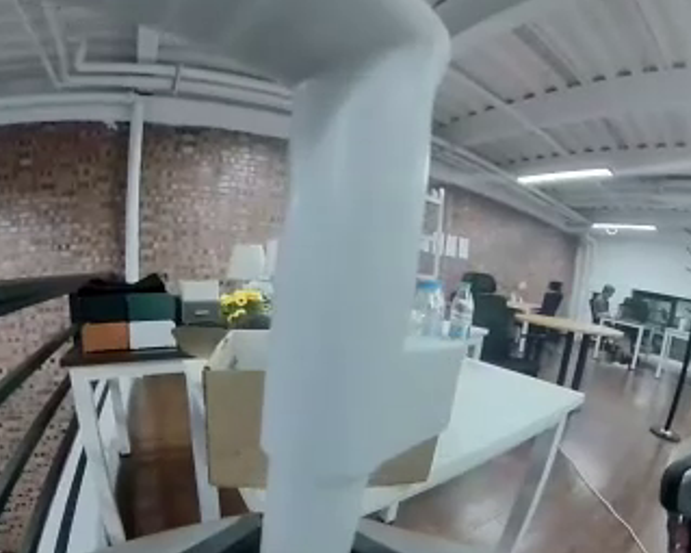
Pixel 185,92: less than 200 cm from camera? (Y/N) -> N.
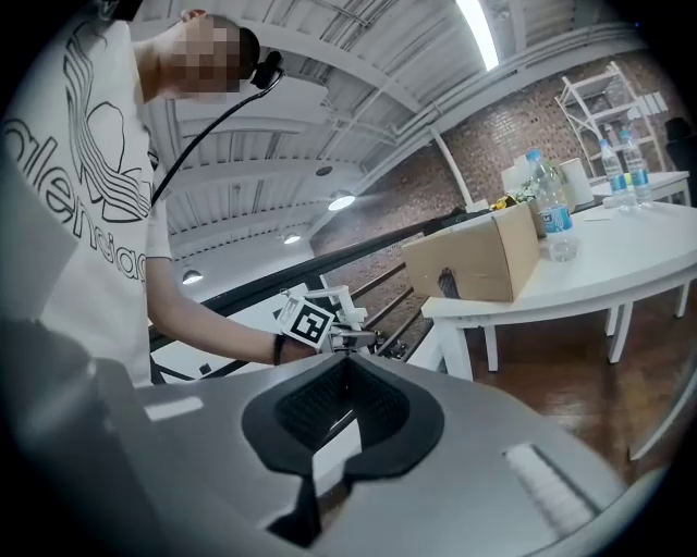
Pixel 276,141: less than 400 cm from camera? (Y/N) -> Y.
